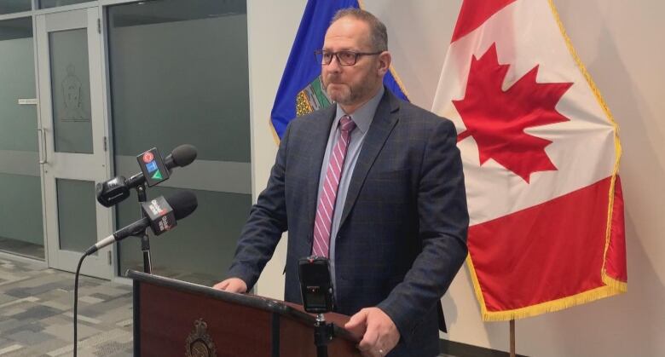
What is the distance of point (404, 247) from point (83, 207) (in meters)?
4.39

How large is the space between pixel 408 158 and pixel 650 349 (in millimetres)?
2066

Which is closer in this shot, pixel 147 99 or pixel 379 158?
pixel 379 158

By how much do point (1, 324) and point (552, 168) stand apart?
361 cm

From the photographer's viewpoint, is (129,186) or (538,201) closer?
(129,186)

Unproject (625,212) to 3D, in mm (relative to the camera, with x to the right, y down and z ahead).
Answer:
(1357, 158, 2787)

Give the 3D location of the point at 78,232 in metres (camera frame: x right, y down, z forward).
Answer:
(-2.22, 0.47, 5.27)

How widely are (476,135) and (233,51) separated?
203cm

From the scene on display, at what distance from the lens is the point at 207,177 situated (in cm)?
436

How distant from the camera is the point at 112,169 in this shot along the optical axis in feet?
16.0

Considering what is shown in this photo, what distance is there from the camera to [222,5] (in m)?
4.18

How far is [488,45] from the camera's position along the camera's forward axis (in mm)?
2697

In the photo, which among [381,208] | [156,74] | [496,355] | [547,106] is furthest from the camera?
[156,74]

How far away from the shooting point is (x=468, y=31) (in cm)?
274

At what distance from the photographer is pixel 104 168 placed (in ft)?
16.1

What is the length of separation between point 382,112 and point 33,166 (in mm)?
5046

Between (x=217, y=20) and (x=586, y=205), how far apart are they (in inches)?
109

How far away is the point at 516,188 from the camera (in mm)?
2723

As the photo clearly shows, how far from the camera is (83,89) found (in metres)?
5.00

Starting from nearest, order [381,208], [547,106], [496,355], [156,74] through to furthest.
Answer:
1. [381,208]
2. [547,106]
3. [496,355]
4. [156,74]

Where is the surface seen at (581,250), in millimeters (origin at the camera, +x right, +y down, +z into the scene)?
(1084, 315, 2615)

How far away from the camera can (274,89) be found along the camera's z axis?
388 centimetres

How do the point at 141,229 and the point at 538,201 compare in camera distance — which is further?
the point at 538,201
